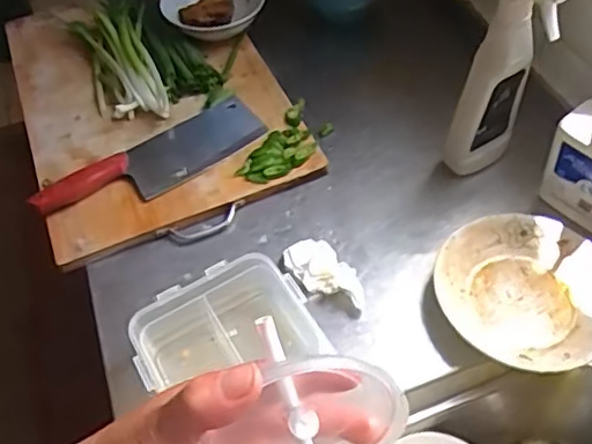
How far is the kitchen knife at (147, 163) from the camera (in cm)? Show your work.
Edge pixels: (43, 215), (253, 113)
Real size across the view ≈ 28.2 cm
Apparent size = √((253 - 43)² + (215 - 113)²) = 233 px
Focal length ≈ 660 px
Distance from the camera = focal length · real size / apparent size = 660 · 28.2 / 233 = 79.9 cm
